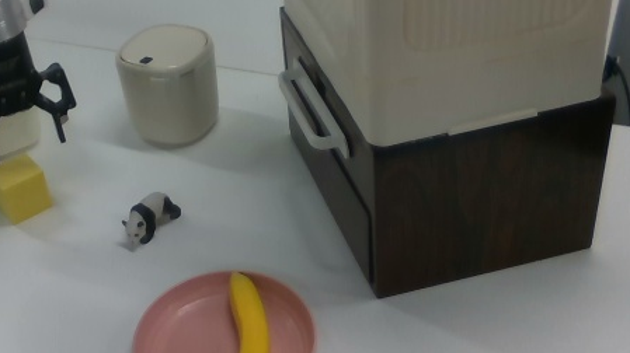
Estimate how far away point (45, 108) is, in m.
1.09
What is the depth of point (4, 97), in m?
1.06
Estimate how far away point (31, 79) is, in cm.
107.5
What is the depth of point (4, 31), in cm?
100.8
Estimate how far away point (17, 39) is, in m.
1.04
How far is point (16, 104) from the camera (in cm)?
108.0
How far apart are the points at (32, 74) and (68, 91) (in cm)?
5.2
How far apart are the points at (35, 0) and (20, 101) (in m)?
0.13
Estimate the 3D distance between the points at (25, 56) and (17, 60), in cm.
1.6
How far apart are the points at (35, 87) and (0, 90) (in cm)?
4.4
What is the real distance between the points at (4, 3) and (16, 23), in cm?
3.0
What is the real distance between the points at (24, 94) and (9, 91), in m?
0.02
